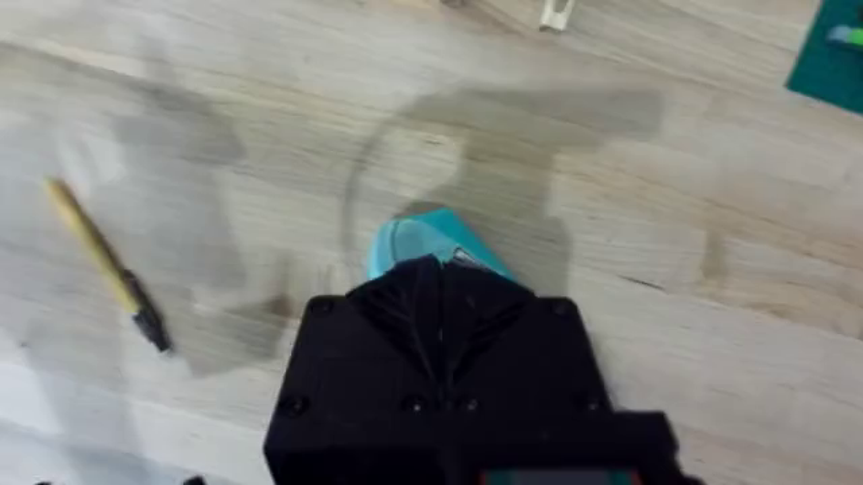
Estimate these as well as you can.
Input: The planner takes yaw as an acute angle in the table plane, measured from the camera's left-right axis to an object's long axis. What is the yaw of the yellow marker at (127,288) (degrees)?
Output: 57
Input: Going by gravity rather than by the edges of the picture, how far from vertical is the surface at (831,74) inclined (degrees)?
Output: 88
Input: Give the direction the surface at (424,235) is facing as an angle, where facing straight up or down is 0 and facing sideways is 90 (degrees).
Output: 57
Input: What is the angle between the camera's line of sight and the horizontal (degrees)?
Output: 81
